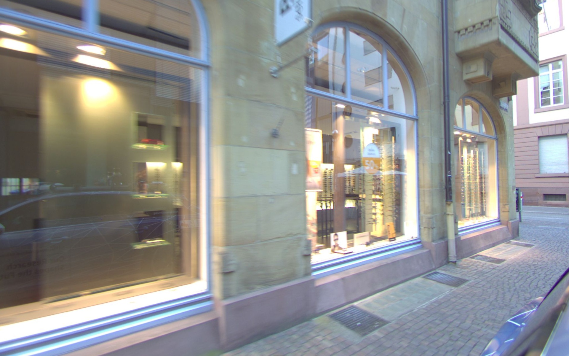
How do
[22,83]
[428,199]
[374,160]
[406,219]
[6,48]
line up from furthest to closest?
[22,83] → [406,219] → [428,199] → [374,160] → [6,48]

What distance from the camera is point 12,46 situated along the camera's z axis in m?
2.15

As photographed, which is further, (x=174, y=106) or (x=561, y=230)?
(x=561, y=230)

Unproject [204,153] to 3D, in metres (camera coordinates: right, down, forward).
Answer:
(-0.71, -0.19, 2.76)

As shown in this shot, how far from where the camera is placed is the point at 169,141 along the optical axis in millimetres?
2859

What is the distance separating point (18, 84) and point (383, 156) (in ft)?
34.0

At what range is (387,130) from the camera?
17.5 ft

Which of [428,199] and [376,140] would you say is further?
[428,199]

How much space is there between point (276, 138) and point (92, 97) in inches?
64.5

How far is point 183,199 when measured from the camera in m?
2.72

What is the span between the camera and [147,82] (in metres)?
2.66

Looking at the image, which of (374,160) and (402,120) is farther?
(402,120)

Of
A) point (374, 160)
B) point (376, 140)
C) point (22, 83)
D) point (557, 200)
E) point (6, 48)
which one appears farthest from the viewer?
point (557, 200)

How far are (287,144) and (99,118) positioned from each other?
1728mm

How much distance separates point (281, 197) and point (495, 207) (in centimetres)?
756

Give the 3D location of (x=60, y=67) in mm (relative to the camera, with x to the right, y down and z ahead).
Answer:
(-1751, -821, 2341)

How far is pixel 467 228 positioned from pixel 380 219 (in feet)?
6.62

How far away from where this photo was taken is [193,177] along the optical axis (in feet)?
9.62

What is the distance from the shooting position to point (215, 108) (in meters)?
2.72

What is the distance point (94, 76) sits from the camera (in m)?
2.51

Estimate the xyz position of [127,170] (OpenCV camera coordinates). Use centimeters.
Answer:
(-138, -4, 265)

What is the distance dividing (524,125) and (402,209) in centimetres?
1853

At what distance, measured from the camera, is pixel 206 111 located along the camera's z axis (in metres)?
2.72
